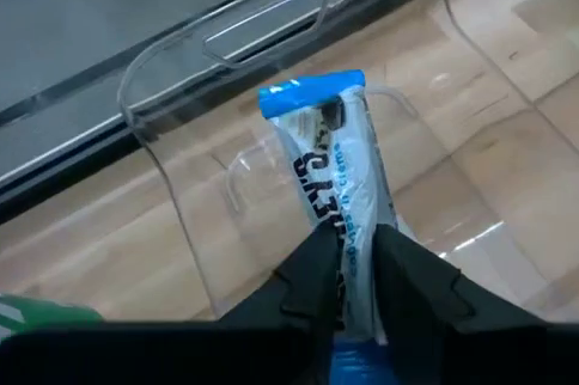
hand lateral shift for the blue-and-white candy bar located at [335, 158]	Left 0.006 metres.
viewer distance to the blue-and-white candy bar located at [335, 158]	0.106 metres.
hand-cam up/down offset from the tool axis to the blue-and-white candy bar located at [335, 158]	Up 0.023 metres.
